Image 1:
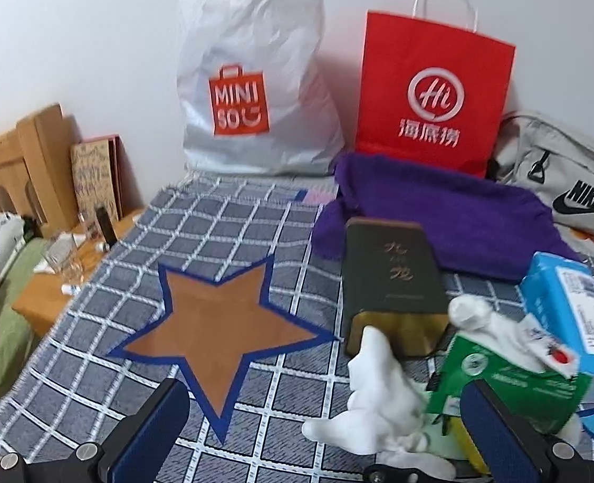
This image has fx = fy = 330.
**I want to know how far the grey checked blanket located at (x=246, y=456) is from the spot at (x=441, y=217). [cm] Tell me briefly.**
About 38.5cm.

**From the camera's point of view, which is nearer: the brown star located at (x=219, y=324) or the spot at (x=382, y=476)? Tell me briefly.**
The spot at (x=382, y=476) is nearer the lens.

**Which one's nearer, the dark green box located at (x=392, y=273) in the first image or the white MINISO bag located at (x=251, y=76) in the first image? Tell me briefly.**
The dark green box sits closer.

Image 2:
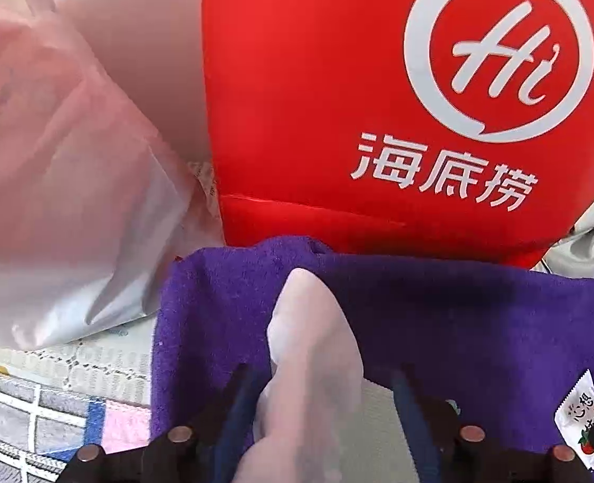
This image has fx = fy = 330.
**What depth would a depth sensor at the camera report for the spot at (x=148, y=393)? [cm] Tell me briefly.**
Around 14.6cm.

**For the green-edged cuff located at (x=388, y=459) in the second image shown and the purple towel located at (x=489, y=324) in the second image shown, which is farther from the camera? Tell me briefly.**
That's the purple towel.

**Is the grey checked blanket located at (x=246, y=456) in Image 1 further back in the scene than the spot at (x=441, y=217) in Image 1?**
no

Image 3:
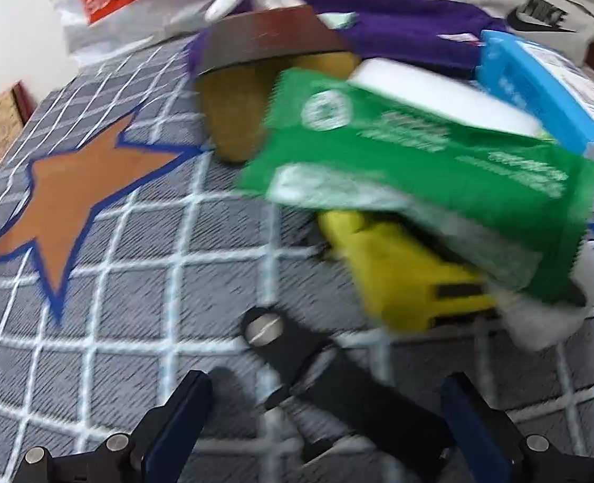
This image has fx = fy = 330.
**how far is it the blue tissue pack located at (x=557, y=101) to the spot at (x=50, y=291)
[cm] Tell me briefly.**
I get 30.7cm.

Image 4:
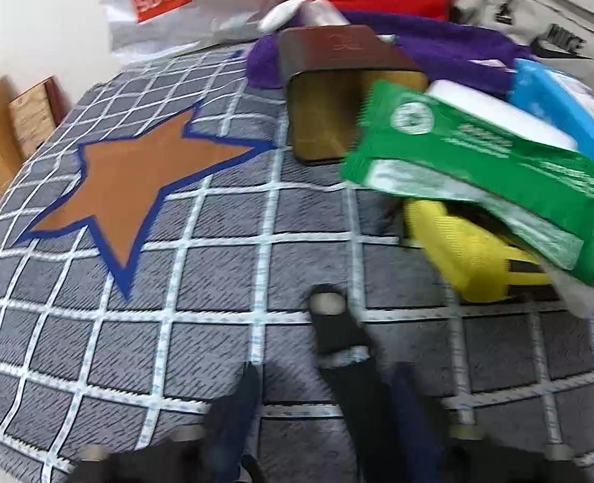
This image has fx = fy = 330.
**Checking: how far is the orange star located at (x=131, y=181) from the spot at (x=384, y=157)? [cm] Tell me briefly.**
Best guess: 16.9cm.

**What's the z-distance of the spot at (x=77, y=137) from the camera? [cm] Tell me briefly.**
Approximately 27.1cm.

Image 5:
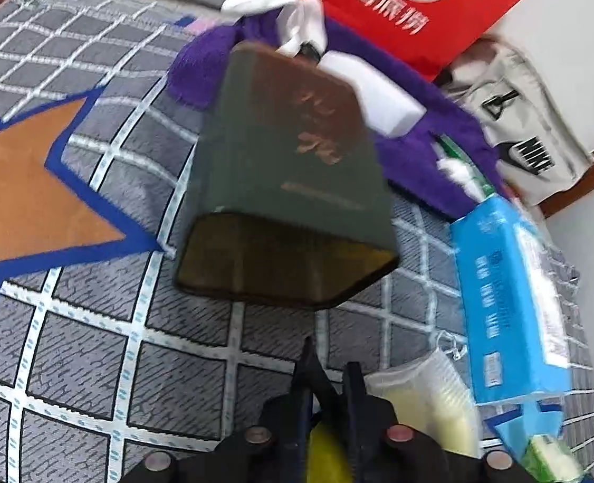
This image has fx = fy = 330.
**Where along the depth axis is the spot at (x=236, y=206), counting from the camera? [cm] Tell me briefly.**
It's 9.0cm away.

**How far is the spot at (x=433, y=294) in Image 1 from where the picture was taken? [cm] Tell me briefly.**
Roughly 22.9cm.

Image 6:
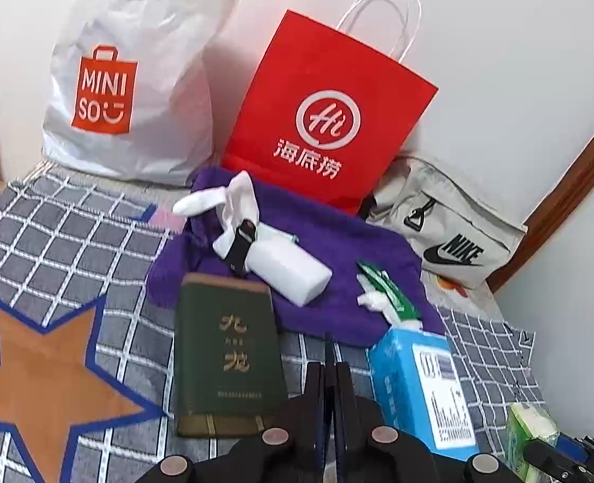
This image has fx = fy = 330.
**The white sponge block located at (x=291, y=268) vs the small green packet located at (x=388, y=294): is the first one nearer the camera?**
yes

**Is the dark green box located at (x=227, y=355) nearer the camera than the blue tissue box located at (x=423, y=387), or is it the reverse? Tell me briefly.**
Closer: the dark green box

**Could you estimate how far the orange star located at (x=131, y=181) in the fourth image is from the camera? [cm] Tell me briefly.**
That's 20.4cm.

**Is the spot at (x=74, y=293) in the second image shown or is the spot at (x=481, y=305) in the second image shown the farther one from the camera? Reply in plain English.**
The spot at (x=481, y=305) in the second image shown, I'd say.

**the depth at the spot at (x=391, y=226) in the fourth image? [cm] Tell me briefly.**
About 15.9cm from the camera.

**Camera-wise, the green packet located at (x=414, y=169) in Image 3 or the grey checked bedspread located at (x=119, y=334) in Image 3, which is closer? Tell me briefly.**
Pretty sure it's the green packet.

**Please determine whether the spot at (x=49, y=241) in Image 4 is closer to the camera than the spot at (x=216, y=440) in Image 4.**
no

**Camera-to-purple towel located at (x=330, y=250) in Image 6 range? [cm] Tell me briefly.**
Depth: 46.6cm.

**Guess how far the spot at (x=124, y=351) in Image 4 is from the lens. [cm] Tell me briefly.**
It's 12.6cm away.

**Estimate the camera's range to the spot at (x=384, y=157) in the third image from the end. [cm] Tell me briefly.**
It's about 13.2cm away.

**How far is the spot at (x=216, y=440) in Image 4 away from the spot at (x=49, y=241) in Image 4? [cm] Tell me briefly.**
I'd say 19.3cm.

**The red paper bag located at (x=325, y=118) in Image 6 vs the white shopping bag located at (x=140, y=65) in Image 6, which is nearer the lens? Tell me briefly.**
Closer: the white shopping bag

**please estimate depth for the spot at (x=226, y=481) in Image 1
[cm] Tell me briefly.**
17.1cm from the camera.

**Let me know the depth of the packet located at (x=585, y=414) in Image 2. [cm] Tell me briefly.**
Approximately 14.1cm.

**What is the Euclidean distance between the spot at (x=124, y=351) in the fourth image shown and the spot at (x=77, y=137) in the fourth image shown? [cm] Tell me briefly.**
Estimated: 26.7cm.

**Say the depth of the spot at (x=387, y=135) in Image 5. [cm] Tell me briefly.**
It's 22.0cm away.

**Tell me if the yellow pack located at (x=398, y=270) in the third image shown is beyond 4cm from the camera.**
yes

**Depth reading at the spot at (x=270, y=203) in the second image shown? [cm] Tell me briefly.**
16.8cm or so.

